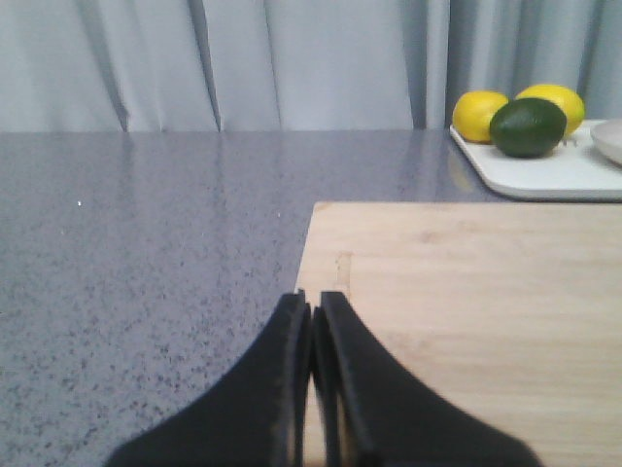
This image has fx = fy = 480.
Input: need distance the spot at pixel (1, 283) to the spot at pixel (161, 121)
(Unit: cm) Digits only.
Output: 42.1
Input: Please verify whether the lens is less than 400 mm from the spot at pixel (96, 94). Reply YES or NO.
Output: NO.
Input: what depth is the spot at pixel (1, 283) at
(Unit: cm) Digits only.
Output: 31.0
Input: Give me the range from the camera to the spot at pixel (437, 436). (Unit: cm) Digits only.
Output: 6.2
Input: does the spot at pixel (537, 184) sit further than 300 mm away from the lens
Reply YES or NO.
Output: YES.
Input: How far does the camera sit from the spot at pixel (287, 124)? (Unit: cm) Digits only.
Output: 68.9
